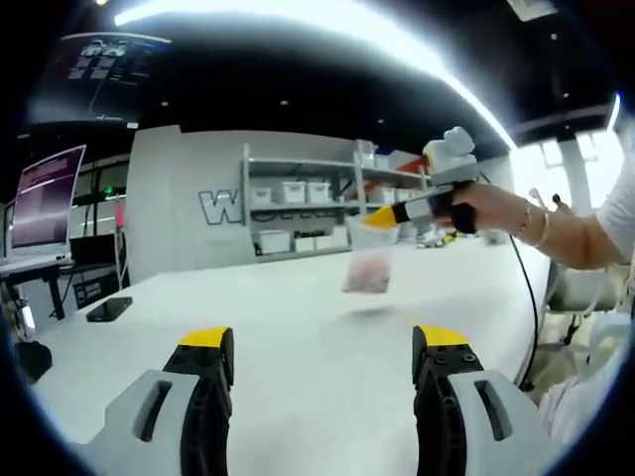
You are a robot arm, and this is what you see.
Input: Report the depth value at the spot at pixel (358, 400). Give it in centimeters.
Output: 12.0 centimeters
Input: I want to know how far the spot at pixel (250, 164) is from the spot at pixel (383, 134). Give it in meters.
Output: 2.698 meters
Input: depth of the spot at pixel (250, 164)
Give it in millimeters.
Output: 2377 millimeters
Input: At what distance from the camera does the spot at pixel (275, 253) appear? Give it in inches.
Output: 102.4 inches
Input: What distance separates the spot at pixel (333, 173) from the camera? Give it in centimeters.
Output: 319.7 centimeters
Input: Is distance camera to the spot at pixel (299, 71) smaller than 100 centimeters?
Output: no
